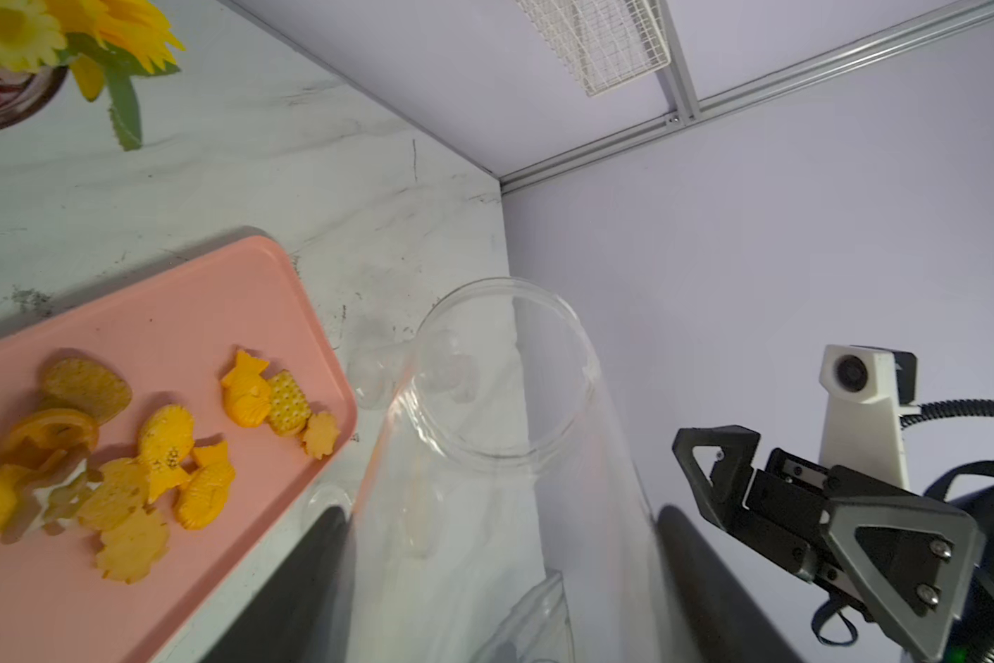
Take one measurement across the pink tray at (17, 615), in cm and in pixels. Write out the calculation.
True size ≈ 22.6 cm
Opposite edges: (37, 324), (167, 639)
Size in the image = √((167 − 37)² + (639 − 324)²) = 341 px
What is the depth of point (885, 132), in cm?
73.0
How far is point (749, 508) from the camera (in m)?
0.331
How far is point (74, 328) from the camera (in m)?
0.331
